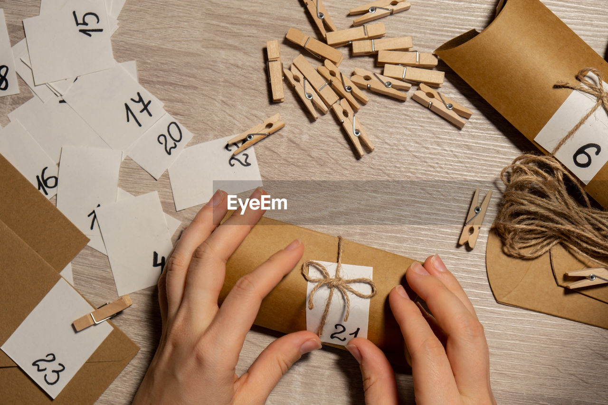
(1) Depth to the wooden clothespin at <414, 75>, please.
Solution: around 29.4 centimetres
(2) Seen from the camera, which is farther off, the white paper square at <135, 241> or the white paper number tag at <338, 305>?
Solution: the white paper square
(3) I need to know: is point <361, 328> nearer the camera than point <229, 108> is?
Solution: yes
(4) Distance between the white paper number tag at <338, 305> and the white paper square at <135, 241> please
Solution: around 12.7 centimetres
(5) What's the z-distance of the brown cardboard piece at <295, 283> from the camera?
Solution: around 25.6 centimetres
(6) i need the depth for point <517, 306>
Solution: around 28.5 centimetres
